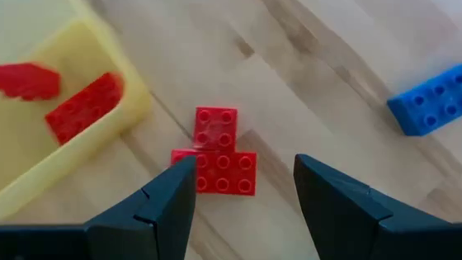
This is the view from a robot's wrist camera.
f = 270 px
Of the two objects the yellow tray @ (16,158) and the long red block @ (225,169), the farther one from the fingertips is the yellow tray.
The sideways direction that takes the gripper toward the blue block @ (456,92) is right.
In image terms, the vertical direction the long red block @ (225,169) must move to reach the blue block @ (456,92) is up.
